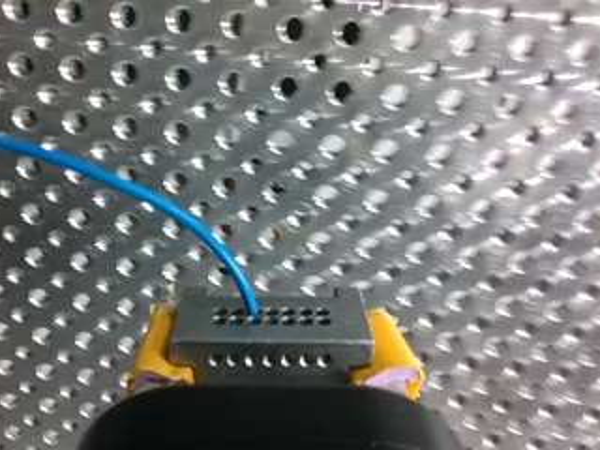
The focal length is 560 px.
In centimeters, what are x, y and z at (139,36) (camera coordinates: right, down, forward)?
(-5.8, -6.8, 20.4)

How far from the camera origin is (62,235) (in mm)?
235

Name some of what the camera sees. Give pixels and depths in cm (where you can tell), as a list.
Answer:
- connector [272,325]: 11.6 cm
- cable [98,173]

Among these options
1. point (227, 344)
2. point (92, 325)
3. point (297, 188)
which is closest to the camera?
point (227, 344)

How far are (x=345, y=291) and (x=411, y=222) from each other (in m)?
0.106

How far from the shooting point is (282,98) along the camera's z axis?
21.0 centimetres

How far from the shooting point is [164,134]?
0.709 ft

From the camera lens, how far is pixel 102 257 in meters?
0.236

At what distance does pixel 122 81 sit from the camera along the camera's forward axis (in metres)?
0.210

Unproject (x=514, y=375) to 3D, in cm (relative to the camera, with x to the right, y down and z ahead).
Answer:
(9.3, 6.6, 25.1)

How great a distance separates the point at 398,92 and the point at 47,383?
0.205m

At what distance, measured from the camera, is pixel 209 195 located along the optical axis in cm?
22.5

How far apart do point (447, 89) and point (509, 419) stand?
15.1 centimetres

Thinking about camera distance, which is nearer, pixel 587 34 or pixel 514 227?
pixel 587 34

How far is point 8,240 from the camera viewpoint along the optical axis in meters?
0.235

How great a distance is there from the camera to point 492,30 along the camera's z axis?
200 mm

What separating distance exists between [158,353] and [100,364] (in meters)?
0.161

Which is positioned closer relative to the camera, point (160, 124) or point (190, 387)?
point (190, 387)
